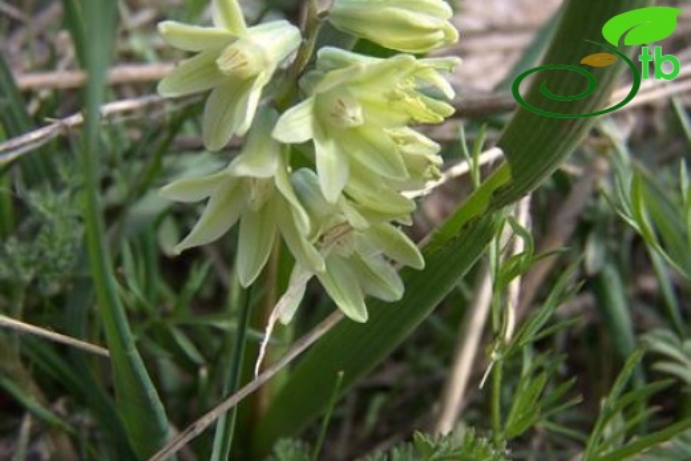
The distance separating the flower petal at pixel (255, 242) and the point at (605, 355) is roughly 0.13 metres.
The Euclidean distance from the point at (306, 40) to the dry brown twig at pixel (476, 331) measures 0.09 metres.
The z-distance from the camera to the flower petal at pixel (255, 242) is 0.29 metres.
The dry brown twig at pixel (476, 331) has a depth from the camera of 0.36 metres.
